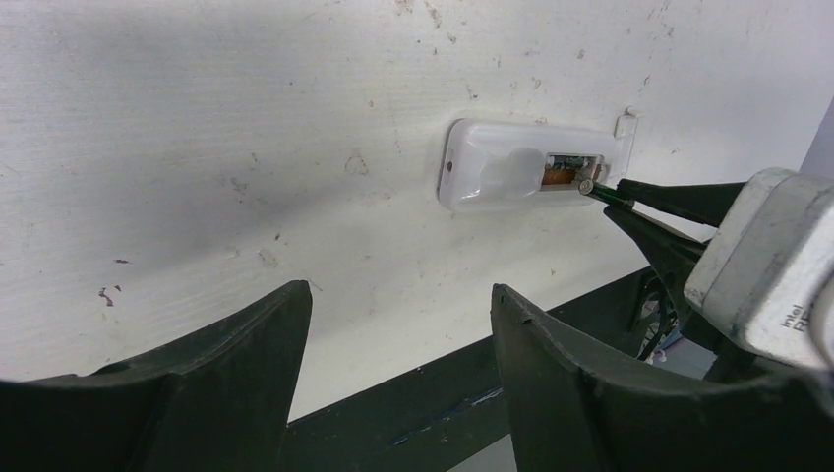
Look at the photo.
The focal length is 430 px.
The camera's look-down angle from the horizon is 48 deg.
